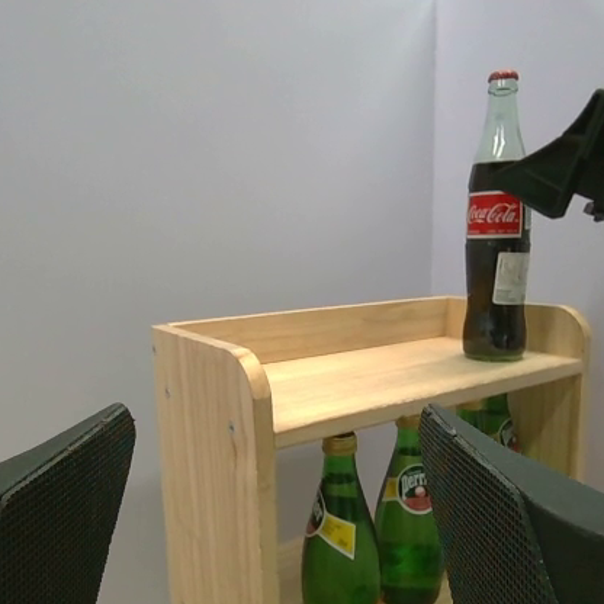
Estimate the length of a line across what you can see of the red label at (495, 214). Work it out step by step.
Physical span ≈ 5.1 cm
Edge pixels: (468, 214), (521, 214)
Span in the image = 521 - 468 = 53 px
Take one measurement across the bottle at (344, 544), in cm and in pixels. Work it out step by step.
Physical span ≈ 6.0 cm
Edge pixels: (304, 544), (376, 544)
Span in the image = 376 - 304 = 72 px
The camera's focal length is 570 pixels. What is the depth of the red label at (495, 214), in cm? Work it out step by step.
Depth = focal length × physical span / span in the image = 570 × 5.1 / 53 = 54.8 cm
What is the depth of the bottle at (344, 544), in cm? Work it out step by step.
Depth = focal length × physical span / span in the image = 570 × 6.0 / 72 = 47.5 cm
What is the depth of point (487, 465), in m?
0.100
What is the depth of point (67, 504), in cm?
10.9
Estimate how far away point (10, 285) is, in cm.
57.7
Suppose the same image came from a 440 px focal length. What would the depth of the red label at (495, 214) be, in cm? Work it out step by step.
Depth = focal length × physical span / span in the image = 440 × 5.1 / 53 = 42.3 cm
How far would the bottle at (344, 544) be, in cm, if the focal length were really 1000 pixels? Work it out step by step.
Depth = focal length × physical span / span in the image = 1000 × 6.0 / 72 = 83.3 cm
